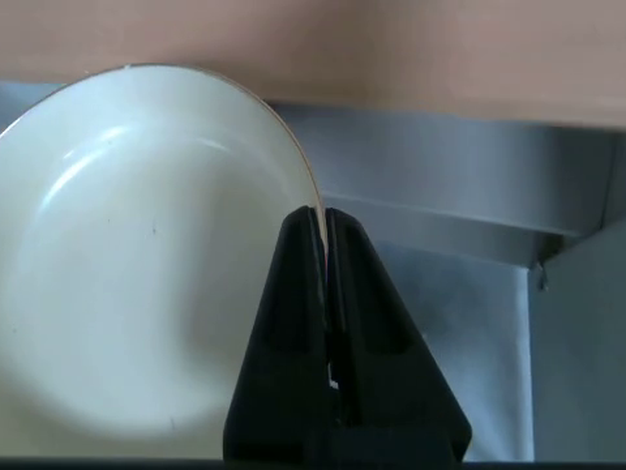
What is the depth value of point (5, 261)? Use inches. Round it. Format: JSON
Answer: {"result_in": 6}
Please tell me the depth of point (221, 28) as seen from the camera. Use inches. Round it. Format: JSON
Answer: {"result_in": 8}
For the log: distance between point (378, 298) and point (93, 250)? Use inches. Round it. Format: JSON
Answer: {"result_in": 4}
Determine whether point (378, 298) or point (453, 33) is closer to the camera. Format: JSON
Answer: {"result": "point (378, 298)"}
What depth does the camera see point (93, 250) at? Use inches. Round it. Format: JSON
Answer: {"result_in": 6}
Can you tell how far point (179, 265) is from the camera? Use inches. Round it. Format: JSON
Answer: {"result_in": 6}
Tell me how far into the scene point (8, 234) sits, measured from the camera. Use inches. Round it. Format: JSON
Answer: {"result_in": 6}
